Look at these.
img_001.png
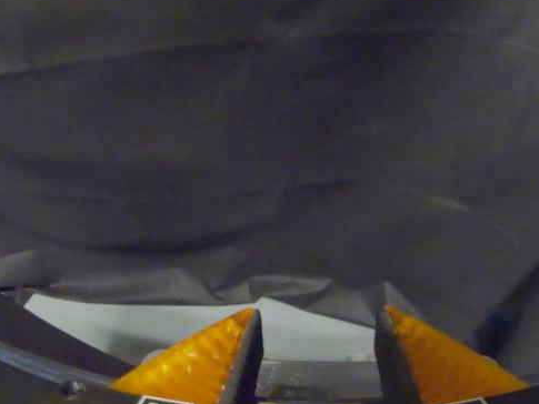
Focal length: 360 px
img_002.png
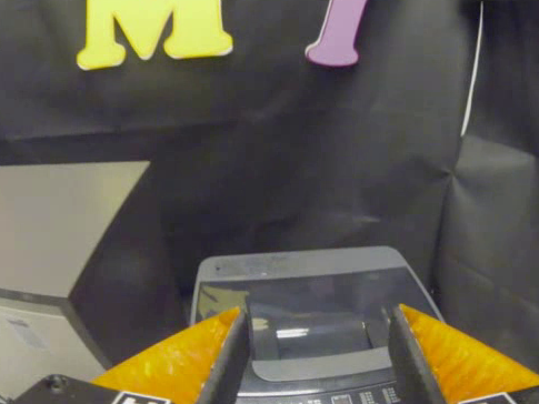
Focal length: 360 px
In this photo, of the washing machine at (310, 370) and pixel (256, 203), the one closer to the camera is the washing machine at (310, 370).
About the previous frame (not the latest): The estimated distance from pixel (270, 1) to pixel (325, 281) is 79.7 centimetres.
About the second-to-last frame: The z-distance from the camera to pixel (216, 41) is 37.5 centimetres.
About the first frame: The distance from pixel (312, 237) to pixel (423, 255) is 24.2 centimetres.
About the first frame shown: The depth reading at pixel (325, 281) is 93.7 centimetres.
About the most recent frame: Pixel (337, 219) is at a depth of 101.5 centimetres.
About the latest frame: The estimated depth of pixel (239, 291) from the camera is 53.5 centimetres.
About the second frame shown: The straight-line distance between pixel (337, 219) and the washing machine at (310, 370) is 66.9 centimetres.
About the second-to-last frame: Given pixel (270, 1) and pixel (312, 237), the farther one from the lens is pixel (312, 237).
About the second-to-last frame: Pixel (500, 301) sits 61.4 centimetres from the camera.
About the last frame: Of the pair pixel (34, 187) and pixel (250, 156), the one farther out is pixel (250, 156).
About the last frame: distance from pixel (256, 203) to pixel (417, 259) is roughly 48.9 centimetres
